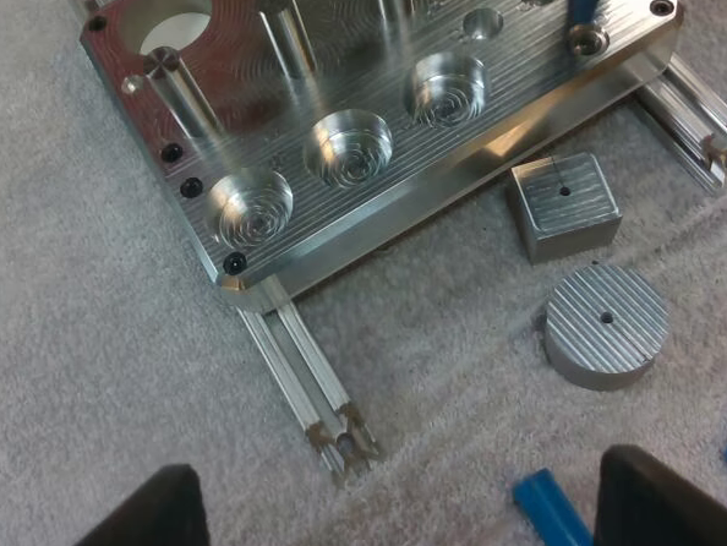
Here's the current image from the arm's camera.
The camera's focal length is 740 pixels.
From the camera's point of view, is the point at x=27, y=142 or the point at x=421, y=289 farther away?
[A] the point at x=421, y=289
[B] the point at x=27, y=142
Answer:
B
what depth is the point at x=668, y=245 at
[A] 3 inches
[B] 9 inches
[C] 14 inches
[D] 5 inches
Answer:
C
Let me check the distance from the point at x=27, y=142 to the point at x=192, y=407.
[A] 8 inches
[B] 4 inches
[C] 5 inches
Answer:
A
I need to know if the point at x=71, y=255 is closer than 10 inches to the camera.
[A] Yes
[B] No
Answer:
B
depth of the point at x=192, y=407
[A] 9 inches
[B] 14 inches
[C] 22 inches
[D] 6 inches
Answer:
B
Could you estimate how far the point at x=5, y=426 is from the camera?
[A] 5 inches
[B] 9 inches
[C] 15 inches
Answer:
C
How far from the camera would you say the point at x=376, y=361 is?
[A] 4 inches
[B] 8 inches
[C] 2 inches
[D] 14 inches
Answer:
D
